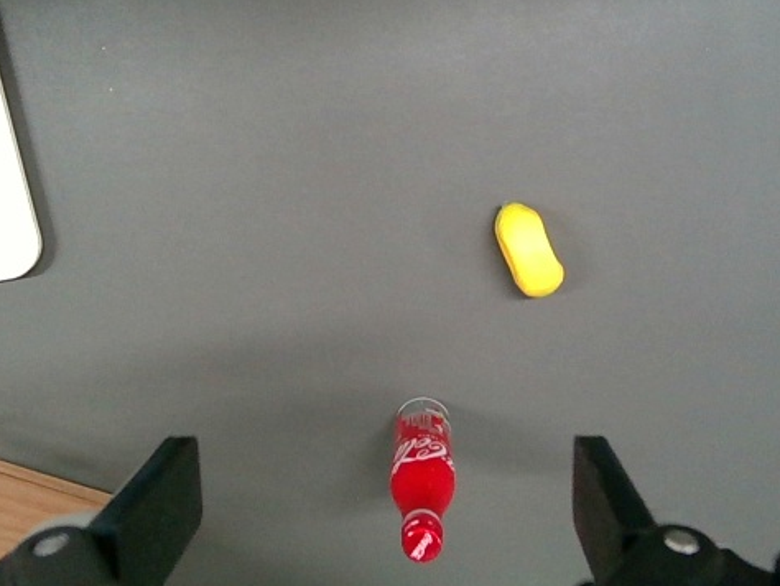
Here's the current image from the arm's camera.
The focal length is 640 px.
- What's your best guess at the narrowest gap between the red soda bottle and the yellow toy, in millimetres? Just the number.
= 135
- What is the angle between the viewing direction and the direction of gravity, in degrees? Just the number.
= 14
